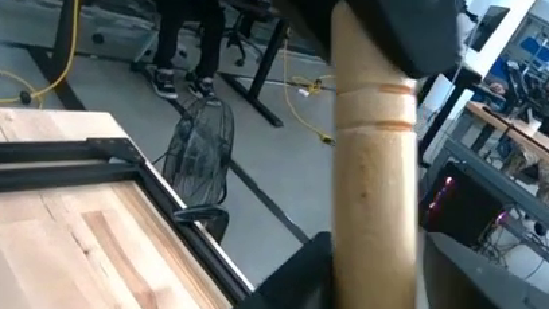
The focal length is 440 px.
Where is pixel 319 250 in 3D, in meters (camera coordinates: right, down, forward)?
(0.010, 0.020, 0.091)

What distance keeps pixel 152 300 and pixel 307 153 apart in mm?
2669

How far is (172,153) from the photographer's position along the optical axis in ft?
5.338

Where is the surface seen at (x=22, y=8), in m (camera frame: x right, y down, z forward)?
(-1.634, -0.956, 3.213)

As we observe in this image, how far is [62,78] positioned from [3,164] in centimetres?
224.7

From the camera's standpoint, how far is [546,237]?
295.6 cm

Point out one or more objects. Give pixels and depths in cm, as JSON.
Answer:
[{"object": "handle", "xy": [374, 200], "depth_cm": 8.3}]

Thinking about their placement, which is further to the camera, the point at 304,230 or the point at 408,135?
the point at 304,230

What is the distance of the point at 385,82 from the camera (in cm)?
8.5

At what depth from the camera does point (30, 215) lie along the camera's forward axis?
0.538 m

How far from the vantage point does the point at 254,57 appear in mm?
4460

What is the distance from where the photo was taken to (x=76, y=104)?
8.146ft

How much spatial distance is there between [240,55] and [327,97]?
37.07 inches

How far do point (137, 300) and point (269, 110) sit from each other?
305.1cm

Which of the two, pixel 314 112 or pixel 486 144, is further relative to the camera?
pixel 314 112

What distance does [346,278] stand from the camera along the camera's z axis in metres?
0.085

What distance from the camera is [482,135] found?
282.3 centimetres

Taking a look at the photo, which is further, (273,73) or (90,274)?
(273,73)
